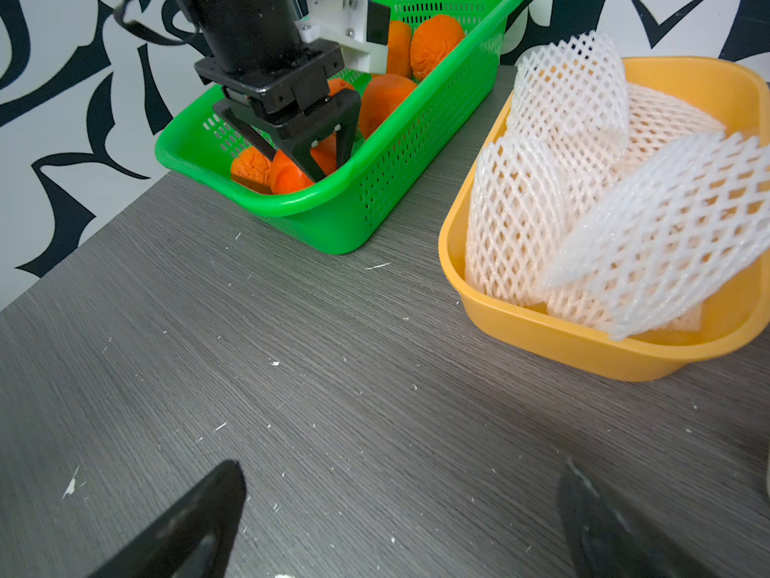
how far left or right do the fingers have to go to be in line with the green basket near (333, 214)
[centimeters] left by 5.8
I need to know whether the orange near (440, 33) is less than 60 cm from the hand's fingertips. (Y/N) Y
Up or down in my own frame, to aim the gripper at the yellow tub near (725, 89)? up
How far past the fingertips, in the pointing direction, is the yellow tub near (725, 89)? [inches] 8.3
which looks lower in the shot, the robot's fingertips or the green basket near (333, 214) the robot's fingertips
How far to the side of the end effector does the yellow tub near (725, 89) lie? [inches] right by 9.1
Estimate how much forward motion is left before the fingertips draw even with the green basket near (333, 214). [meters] 0.188
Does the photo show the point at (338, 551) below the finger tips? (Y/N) Y
